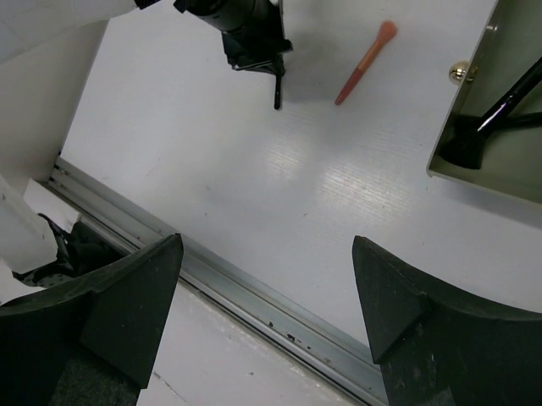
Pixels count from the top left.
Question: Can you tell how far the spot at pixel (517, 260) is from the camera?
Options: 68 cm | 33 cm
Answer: 33 cm

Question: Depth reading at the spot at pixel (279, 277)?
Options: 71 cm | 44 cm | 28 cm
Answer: 44 cm

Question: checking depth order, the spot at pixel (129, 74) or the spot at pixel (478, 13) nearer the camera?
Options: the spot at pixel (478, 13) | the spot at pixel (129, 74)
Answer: the spot at pixel (478, 13)

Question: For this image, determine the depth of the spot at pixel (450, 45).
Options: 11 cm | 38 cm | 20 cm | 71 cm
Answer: 38 cm

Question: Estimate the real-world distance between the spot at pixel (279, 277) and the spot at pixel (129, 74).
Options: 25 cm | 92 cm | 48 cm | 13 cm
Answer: 48 cm

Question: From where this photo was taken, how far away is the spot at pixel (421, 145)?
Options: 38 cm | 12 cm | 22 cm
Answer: 38 cm

